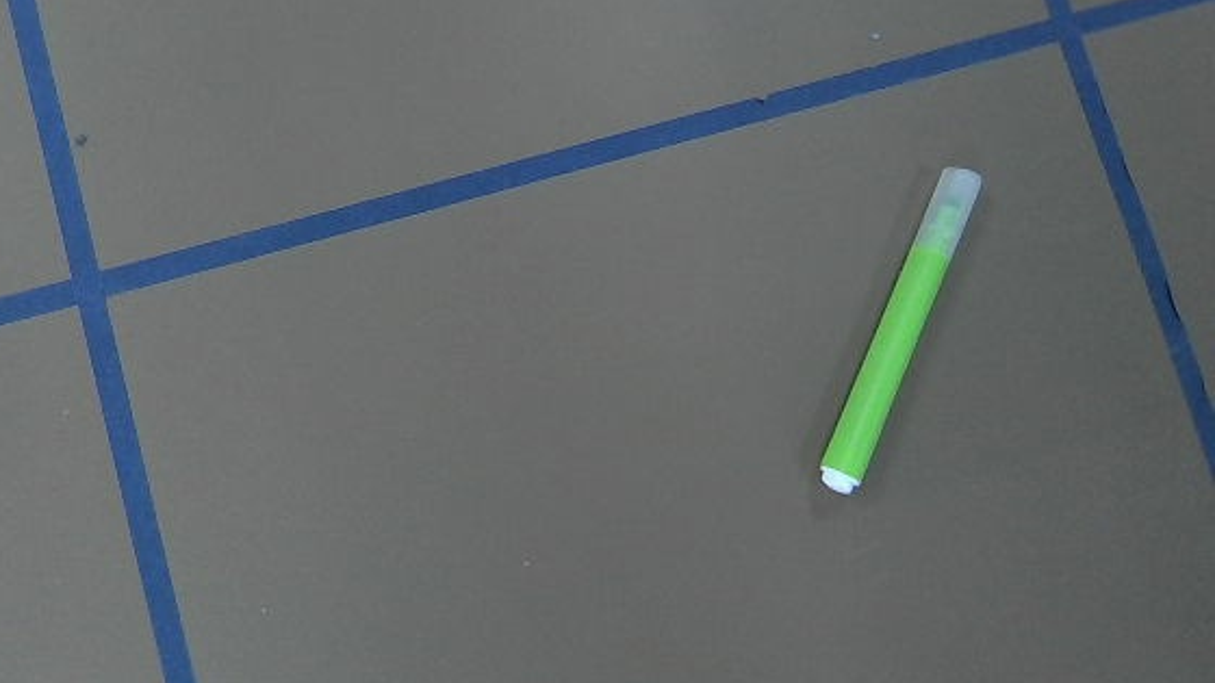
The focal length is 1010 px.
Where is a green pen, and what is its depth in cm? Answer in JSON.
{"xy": [847, 460], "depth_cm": 37.6}
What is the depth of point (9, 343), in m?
0.37
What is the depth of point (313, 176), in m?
0.39
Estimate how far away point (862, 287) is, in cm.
40.0
